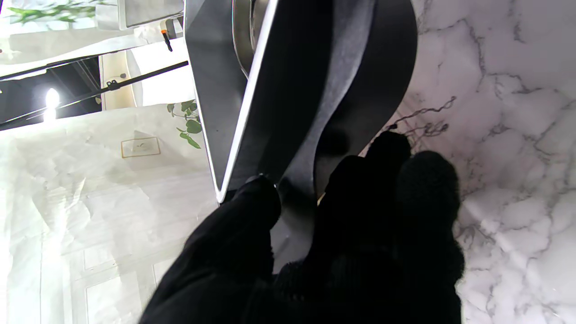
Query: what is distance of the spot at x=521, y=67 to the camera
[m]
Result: 0.199 m
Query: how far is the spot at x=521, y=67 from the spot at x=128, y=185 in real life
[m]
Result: 0.963 m
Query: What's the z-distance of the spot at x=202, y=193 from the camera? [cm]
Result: 86.8 cm
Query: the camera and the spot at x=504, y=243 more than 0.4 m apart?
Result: No
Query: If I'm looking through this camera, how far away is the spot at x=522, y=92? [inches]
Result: 8.1 in
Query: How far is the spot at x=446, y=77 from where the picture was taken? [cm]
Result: 26.1 cm
